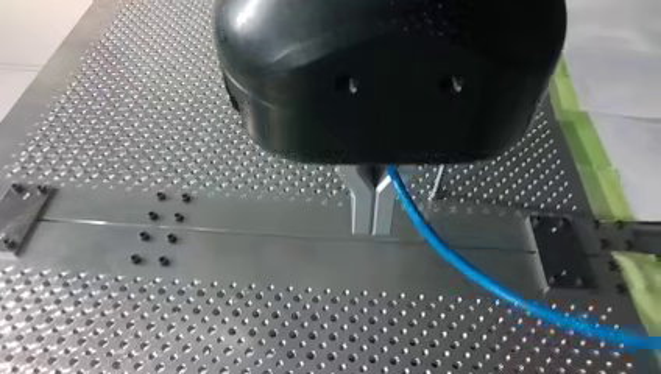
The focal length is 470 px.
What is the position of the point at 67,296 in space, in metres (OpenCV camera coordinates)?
(-0.274, 0.097, 0.485)

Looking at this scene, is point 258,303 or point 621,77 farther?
point 621,77

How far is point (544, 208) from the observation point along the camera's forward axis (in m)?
0.592

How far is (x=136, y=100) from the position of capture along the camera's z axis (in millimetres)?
693

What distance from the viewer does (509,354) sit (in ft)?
1.533

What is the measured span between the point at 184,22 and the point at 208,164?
35.9 cm

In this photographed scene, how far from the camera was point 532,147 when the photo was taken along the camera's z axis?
2.174ft

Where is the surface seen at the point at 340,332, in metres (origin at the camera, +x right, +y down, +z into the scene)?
(0.005, 0.131, 0.473)

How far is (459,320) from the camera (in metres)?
0.488

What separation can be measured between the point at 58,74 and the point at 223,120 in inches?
11.04

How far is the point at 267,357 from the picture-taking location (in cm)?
45.3

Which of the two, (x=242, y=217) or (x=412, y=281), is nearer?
(x=412, y=281)

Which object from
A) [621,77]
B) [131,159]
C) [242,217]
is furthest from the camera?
[621,77]

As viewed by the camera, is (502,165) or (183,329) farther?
(502,165)

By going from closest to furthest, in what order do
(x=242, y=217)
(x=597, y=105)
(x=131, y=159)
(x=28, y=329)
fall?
1. (x=28, y=329)
2. (x=242, y=217)
3. (x=131, y=159)
4. (x=597, y=105)

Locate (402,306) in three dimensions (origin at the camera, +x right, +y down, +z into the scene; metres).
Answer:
(0.070, 0.109, 0.496)

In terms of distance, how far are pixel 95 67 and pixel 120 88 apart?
2.80 inches

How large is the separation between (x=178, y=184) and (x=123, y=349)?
0.214 metres

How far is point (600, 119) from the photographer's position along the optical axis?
0.709 meters

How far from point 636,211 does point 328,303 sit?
410mm

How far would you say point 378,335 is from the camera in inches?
18.62

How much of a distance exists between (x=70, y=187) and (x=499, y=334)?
20.50 inches

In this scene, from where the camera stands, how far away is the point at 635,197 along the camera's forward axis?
611 millimetres
